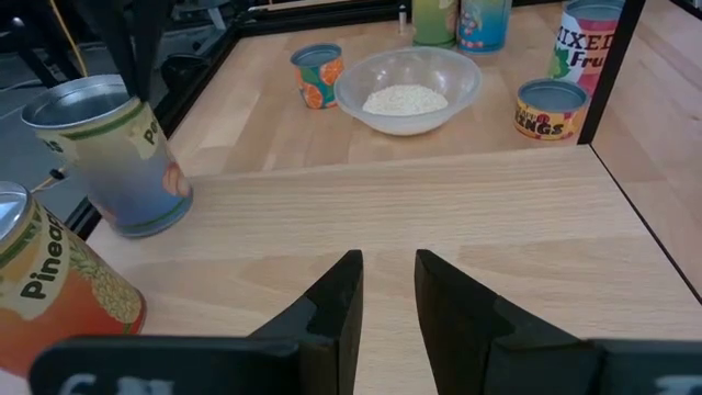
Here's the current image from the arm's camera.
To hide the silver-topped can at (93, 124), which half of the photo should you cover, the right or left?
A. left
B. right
A

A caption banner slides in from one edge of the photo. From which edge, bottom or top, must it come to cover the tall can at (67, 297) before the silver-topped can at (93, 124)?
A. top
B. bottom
B

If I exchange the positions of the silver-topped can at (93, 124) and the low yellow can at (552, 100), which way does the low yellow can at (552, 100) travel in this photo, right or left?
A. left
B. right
A

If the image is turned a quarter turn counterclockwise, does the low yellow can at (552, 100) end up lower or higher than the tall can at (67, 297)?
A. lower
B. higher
B

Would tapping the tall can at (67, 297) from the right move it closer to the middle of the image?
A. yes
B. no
B

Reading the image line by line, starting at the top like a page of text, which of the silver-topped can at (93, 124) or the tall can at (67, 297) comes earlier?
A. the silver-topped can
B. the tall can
A

